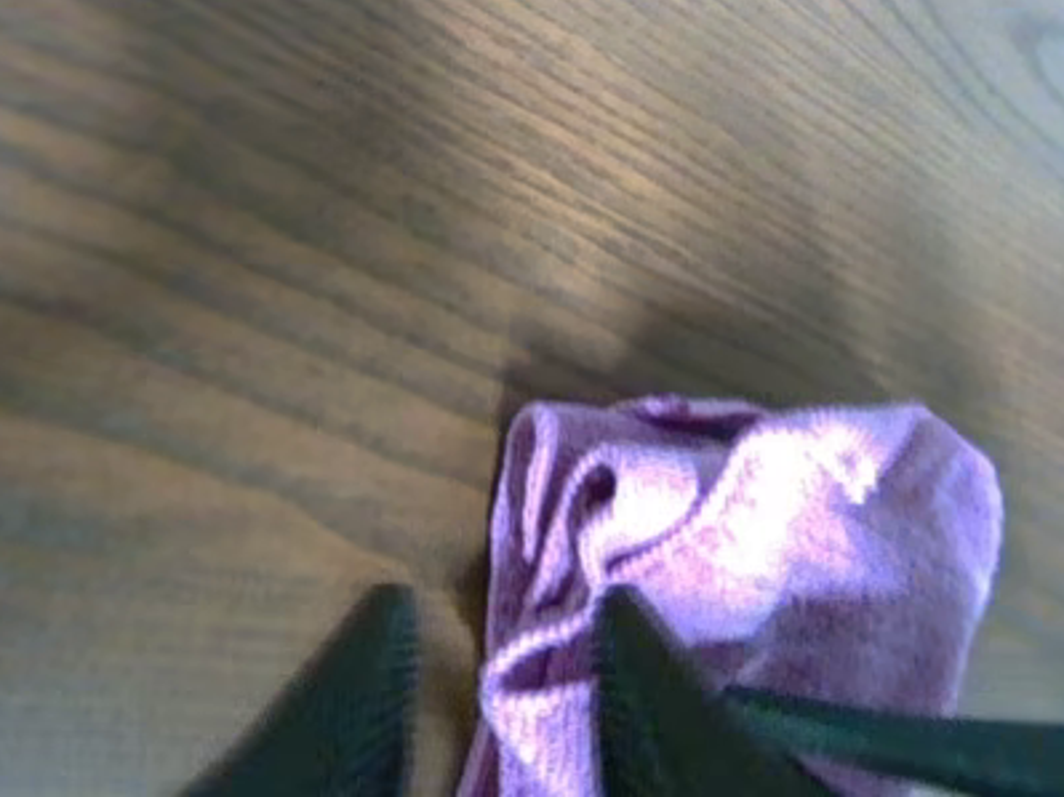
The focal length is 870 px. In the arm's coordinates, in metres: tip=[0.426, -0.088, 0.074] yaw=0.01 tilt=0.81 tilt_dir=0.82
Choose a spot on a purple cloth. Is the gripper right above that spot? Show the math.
Purple cloth: pixel (798, 529)
Where the gripper would land: (230, 533)
Offset right in the image ≈ 0.096 m
Offset up in the image ≈ 0.000 m
Image right, in the arm's axes = (cos(yaw), sin(yaw)) = (cos(0.01), sin(0.01)) = (1.000, 0.010)
Image up, in the arm's axes = (-sin(yaw), cos(yaw)) = (-0.010, 1.000)
Move = offset right × image right + offset up × image up = 0.096 × (1.000, 0.010) + 0.000 × (-0.010, 1.000) = (0.096, 0.001) m
Target = tip + move = (0.426, -0.088) + (0.096, 0.001) = (0.522, -0.087) m
Distance to move = √(0.096² + 0.001²) = 0.096 m
Lined up (within 0.02 m)? 0.096 ≥ 0.02, so no
